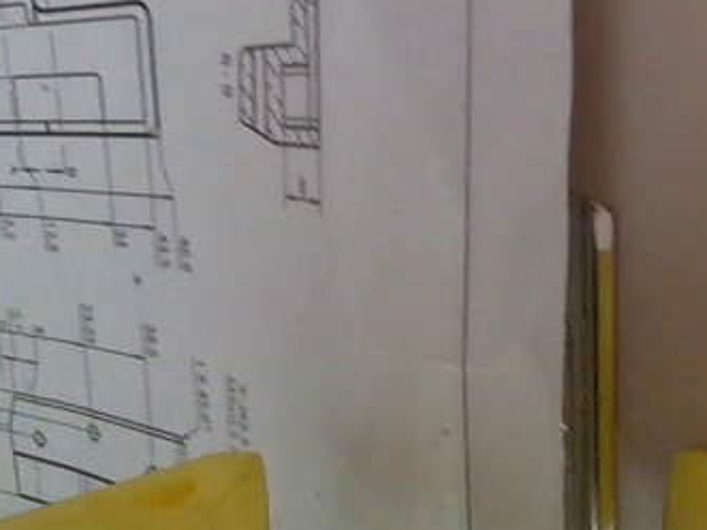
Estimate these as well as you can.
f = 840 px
<question>Please estimate the fingertips' distance from the thin metal clip at [588, 441]. Report lengths in centimeters. Just the number.</question>
<answer>1.6</answer>
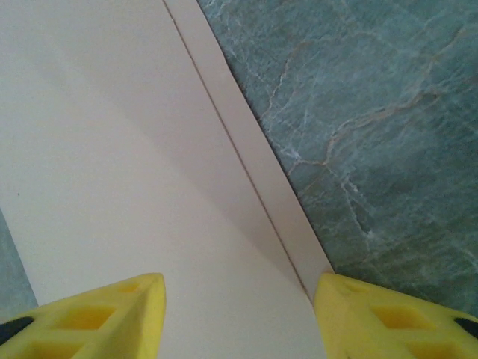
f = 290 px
<question>Please estimate the fingertips' distance from the folder at [112, 164]. Report lengths in centimeters. Just the number.</question>
<answer>9.2</answer>
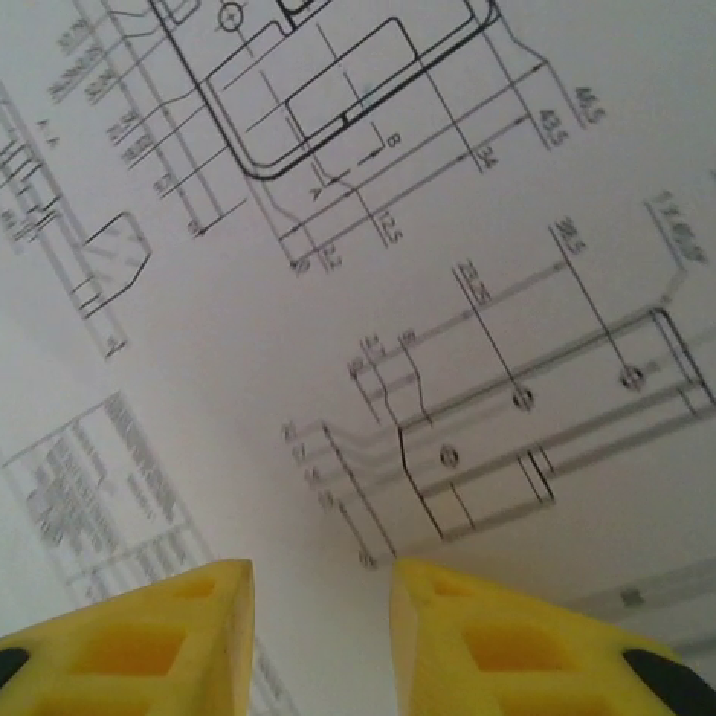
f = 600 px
<question>Please estimate the fingertips' distance from the top drawing at [354, 110]. Report lengths in centimeters. Just the number.</question>
<answer>7.3</answer>
